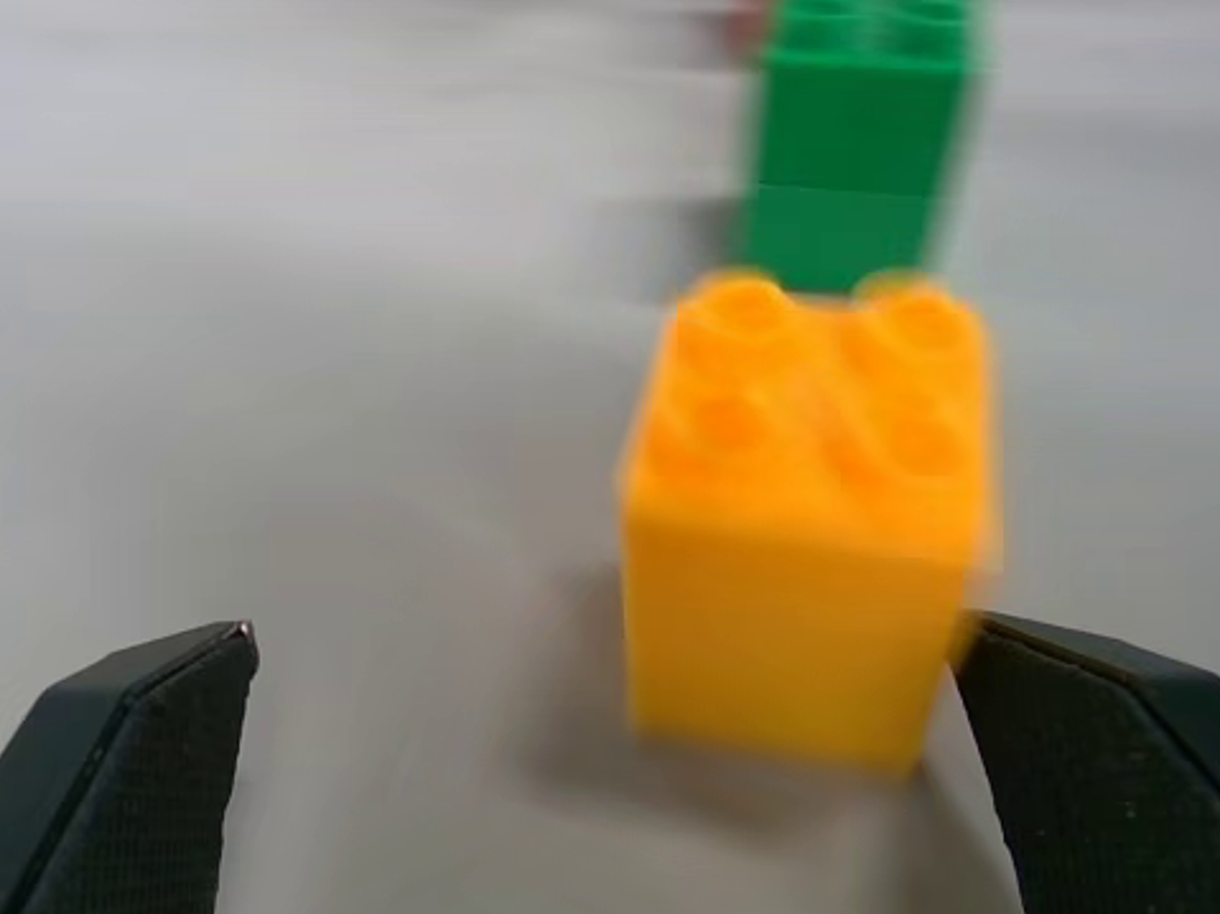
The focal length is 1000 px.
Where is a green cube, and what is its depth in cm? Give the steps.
Location: (867, 133)
Opposite edges: (761, 83), (972, 93)
Size in the image = √((972 - 761)² + (93 - 83)²) = 211 px
Physical size ≈ 3.0 cm
Distance = focal length · physical size / size in the image = 1000 · 3.0 / 211 = 14.2 cm
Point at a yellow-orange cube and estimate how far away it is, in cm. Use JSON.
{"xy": [813, 533], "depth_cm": 9.1}
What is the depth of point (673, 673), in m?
0.107
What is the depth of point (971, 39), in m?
0.145
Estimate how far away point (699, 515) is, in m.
0.094
